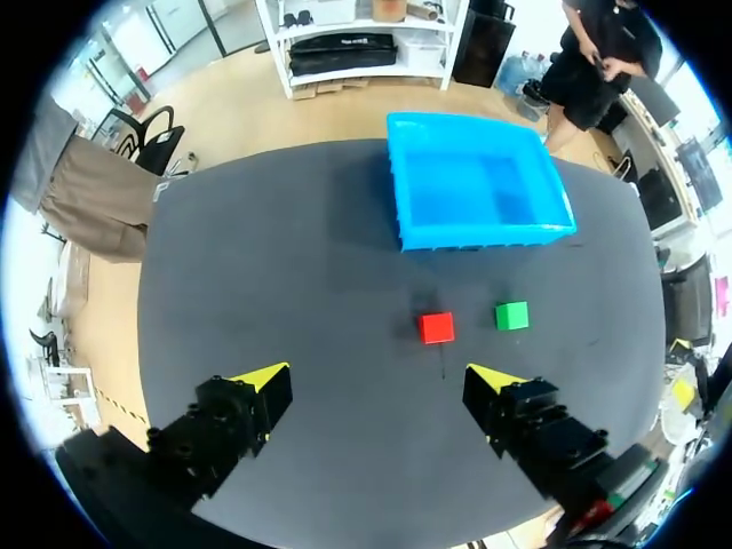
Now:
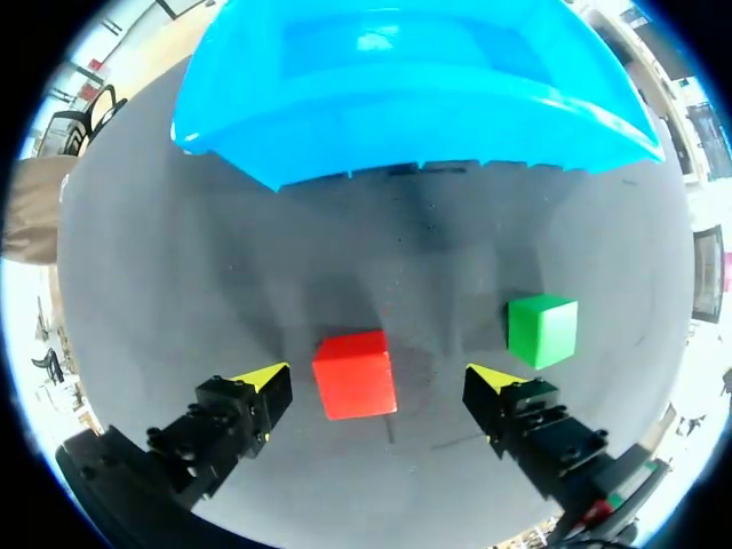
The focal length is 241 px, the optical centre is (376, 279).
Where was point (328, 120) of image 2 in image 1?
[443, 233]
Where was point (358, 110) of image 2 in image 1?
[452, 232]
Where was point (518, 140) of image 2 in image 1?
[498, 237]
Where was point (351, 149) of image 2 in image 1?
[441, 240]
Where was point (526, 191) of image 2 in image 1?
[504, 257]
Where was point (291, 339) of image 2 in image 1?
[404, 314]
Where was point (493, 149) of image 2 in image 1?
[489, 240]
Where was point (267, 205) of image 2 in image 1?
[397, 255]
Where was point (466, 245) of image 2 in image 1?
[477, 279]
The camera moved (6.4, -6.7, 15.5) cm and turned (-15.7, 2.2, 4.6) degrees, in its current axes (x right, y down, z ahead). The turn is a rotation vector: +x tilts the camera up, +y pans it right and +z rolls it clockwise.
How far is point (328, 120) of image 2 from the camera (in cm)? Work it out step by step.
Match in image 1: (443, 233)
Lens distortion: too large to triangulate
Depth by eye ≈ 5.4 cm
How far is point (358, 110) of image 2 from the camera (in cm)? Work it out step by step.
Match in image 1: (452, 232)
Lens distortion: too large to triangulate
Depth by eye ≈ 5.1 cm
